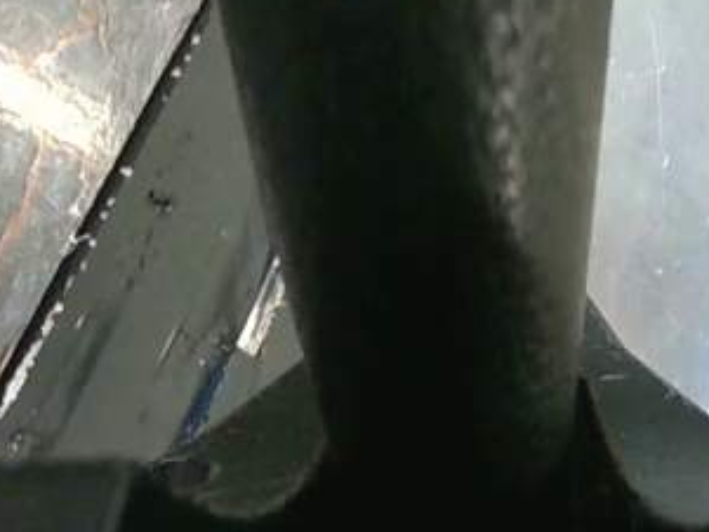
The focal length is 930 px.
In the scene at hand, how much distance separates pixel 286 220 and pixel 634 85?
1.453ft

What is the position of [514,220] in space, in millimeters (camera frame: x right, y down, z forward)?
(11, -3, 65)

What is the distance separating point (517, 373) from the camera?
7.6 centimetres

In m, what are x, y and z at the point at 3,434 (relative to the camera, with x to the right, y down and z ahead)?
(-0.089, 0.042, 0.257)

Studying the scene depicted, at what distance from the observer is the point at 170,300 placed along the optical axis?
0.937ft

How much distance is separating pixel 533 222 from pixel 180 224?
0.23 meters

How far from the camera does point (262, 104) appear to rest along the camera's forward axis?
0.06m

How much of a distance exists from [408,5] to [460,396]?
1.36 inches

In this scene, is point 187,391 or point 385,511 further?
point 187,391

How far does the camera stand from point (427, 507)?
0.08m

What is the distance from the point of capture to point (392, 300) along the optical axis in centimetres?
6.9

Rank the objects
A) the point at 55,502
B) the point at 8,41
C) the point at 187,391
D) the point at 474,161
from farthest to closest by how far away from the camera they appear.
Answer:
the point at 187,391 → the point at 8,41 → the point at 474,161 → the point at 55,502

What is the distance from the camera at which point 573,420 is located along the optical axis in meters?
0.09

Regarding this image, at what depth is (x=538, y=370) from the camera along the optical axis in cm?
7.7

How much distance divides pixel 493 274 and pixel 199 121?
8.88 inches

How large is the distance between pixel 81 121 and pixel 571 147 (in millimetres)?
213

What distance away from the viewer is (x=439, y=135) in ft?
0.19

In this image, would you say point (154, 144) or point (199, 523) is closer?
point (199, 523)

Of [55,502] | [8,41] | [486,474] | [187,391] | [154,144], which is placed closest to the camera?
[55,502]

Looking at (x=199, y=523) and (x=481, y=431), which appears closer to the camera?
(x=199, y=523)

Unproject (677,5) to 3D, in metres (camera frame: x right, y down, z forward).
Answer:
(0.184, -0.148, 0.497)

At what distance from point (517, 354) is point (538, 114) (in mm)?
22

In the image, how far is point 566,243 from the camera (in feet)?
0.23
